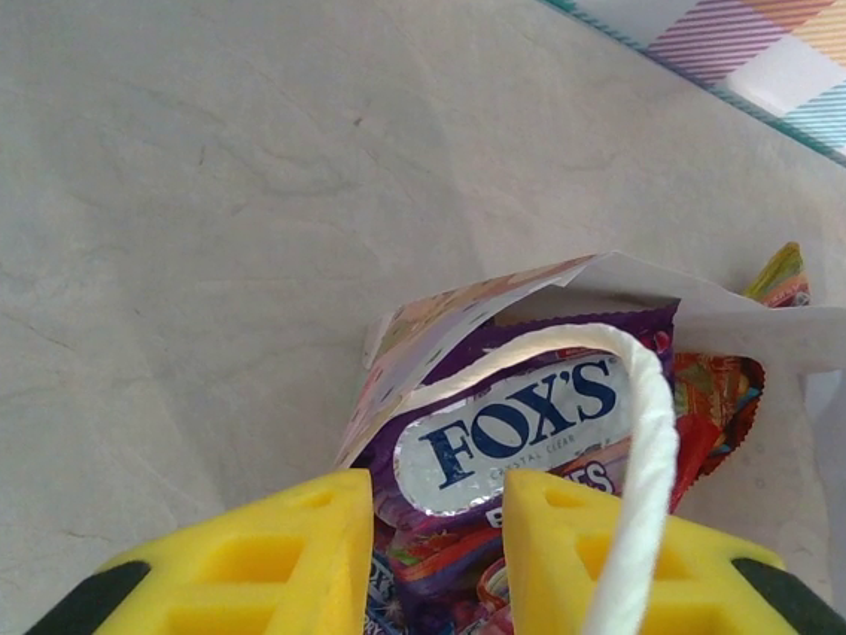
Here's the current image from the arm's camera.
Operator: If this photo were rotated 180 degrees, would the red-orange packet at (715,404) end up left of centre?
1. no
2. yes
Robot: 2
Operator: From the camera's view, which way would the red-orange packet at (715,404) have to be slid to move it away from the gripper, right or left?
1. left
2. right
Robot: 2
